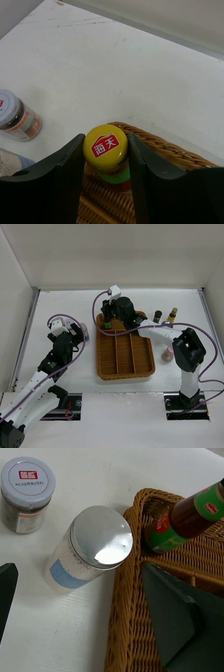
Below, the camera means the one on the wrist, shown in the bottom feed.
Operator: how far forward along the gripper's axis is the wicker tray seen at [119, 636] relative to the finger tips
Robot: ~1.2 cm
Operator: Is the wicker tray seen at [119, 636] left or right of the robot hand?
Robot: Right
